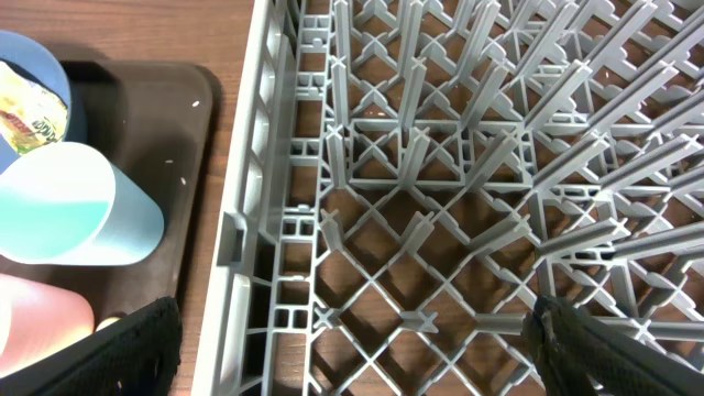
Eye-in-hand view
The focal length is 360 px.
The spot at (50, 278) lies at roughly 281 mm from the camera.
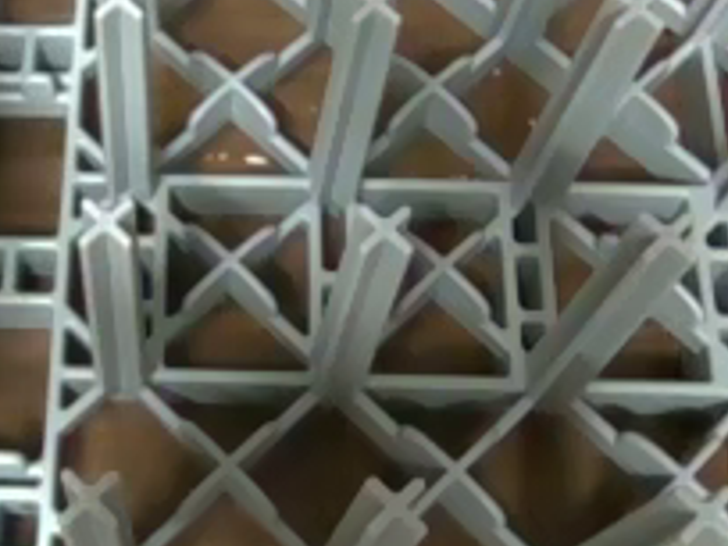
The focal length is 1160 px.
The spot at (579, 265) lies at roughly 318 mm from the camera.
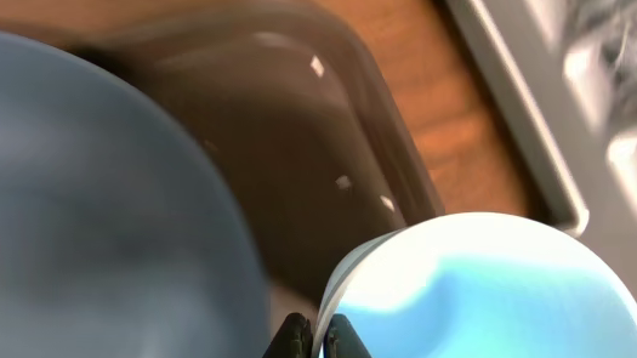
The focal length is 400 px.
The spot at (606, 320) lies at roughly 92 mm from the camera.
